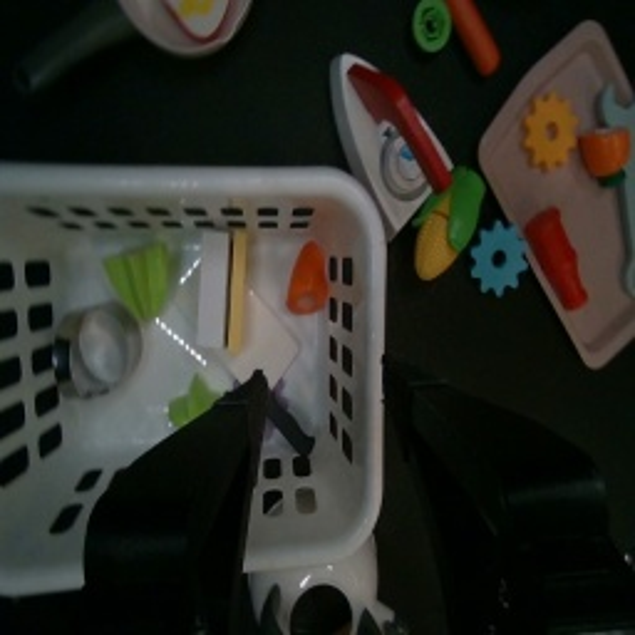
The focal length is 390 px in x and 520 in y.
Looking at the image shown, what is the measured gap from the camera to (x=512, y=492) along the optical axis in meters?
0.072

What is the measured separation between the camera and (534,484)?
0.072m

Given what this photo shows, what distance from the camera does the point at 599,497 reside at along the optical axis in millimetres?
72

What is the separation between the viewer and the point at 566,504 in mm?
71

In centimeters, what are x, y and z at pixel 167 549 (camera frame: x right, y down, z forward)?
(-2.7, 3.1, 6.9)

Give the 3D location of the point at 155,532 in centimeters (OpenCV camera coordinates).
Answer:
(-2.9, 2.9, 6.9)

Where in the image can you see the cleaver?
(291, 425)

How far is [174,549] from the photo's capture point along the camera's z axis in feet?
0.226

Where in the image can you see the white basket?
[177, 182]

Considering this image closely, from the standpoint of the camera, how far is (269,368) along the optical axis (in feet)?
1.132

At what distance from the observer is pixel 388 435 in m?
0.378

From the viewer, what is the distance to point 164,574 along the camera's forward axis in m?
0.069
